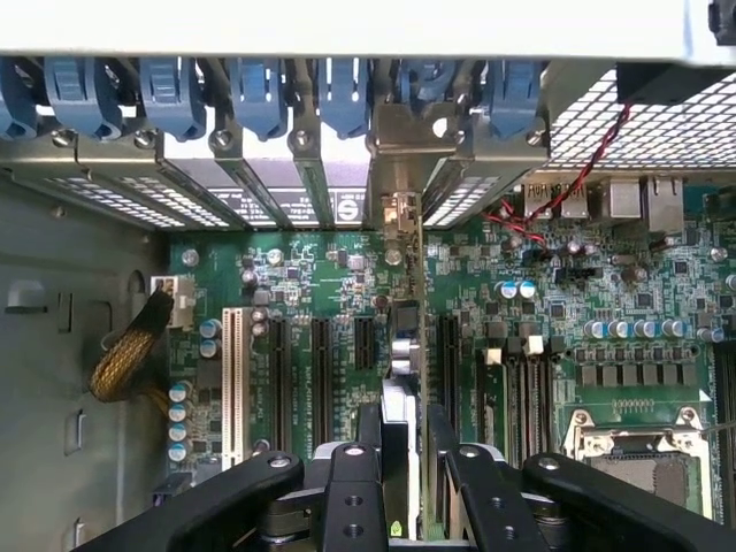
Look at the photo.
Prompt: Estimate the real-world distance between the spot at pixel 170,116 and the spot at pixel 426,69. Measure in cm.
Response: Approximately 6.1 cm.

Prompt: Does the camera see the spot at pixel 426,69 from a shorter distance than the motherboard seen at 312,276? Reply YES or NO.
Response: YES.

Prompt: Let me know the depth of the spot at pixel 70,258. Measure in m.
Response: The camera is 0.156 m from the spot at pixel 70,258.

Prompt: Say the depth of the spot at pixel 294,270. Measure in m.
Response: 0.225 m from the camera.

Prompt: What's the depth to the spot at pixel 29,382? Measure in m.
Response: It's 0.136 m away.

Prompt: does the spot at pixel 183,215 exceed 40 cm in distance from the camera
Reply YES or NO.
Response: NO.

